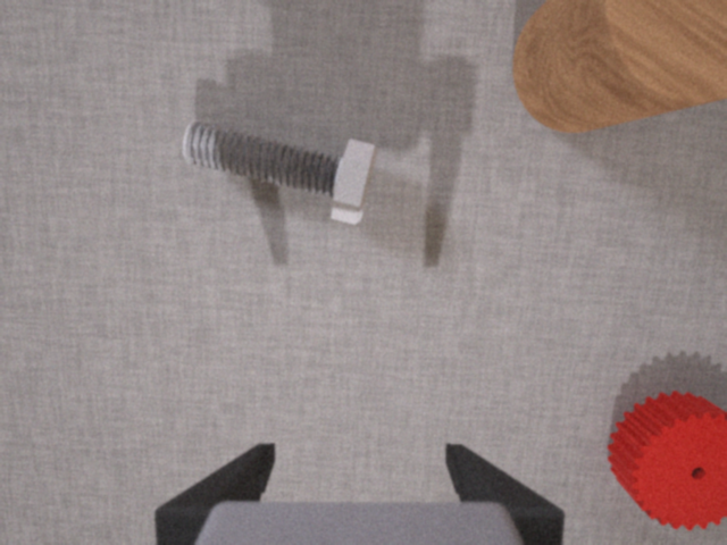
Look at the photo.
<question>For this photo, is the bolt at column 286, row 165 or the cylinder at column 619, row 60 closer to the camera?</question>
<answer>the cylinder</answer>
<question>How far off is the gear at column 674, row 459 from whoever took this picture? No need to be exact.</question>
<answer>about 17cm</answer>
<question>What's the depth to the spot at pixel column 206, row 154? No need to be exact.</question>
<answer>about 15cm</answer>
